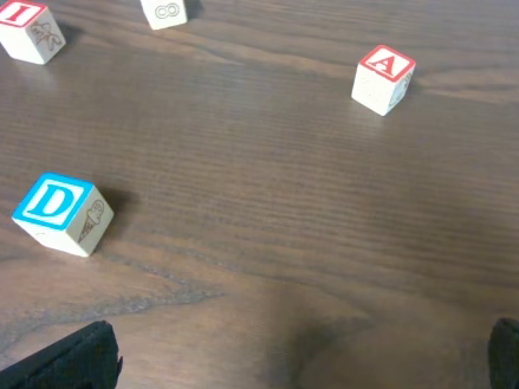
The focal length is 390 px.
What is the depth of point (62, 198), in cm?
19.3
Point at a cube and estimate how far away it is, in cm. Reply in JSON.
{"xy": [62, 213], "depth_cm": 18.9}
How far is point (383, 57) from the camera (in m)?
0.264
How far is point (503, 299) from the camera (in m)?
0.209
